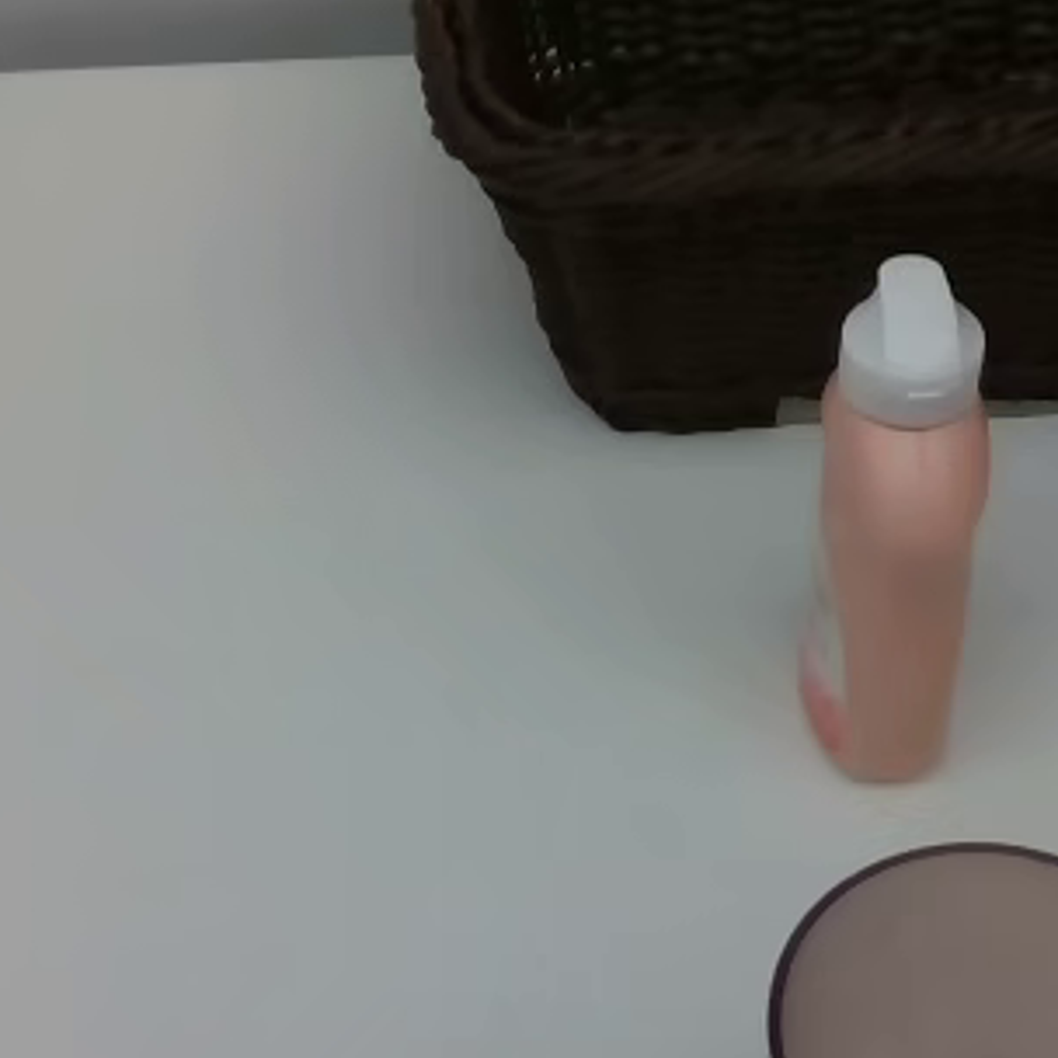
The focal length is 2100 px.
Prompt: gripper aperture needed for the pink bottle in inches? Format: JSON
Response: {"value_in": 1.2}

